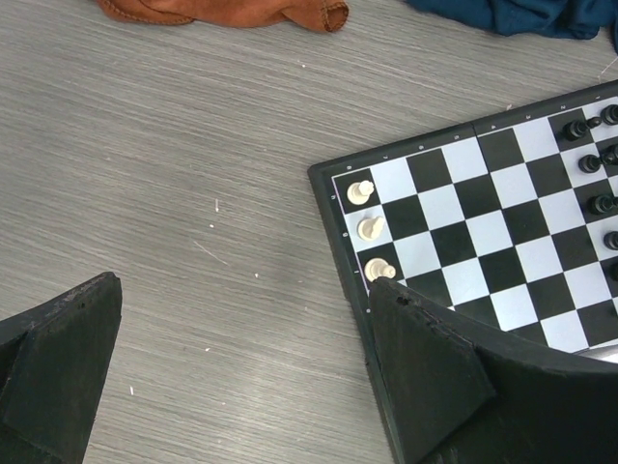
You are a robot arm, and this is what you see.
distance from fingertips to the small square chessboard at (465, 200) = 0.266 m.
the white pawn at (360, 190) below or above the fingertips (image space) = Above.
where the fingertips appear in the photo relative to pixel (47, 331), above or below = Above.
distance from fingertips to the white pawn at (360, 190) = 0.196 m.
